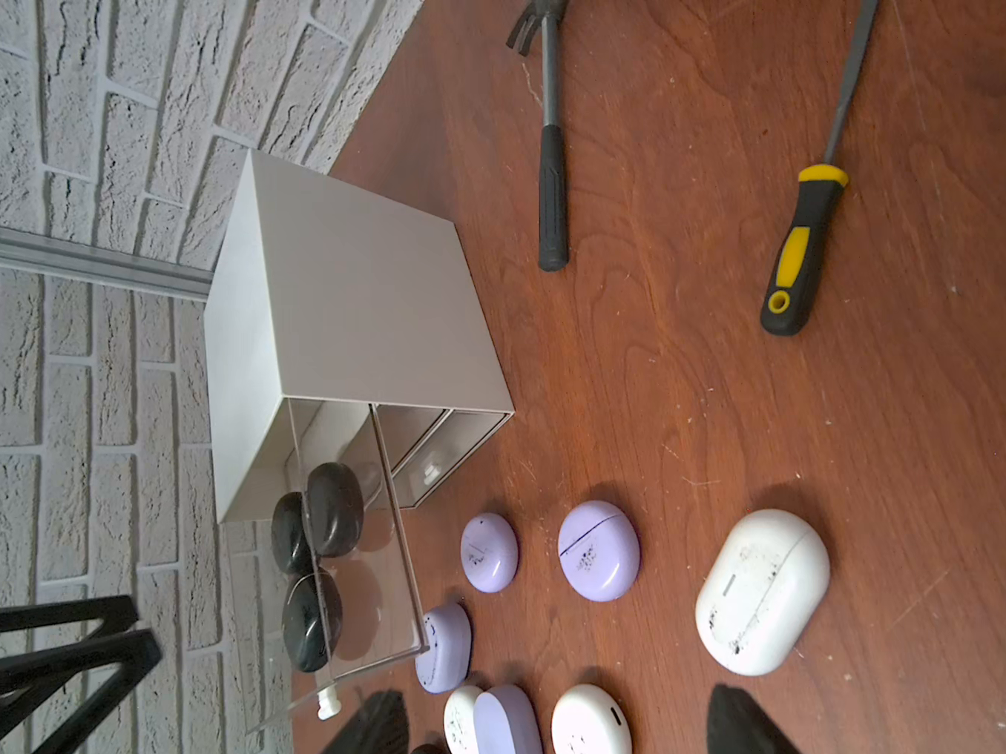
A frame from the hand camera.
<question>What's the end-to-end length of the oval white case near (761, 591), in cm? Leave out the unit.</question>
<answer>6.4</answer>
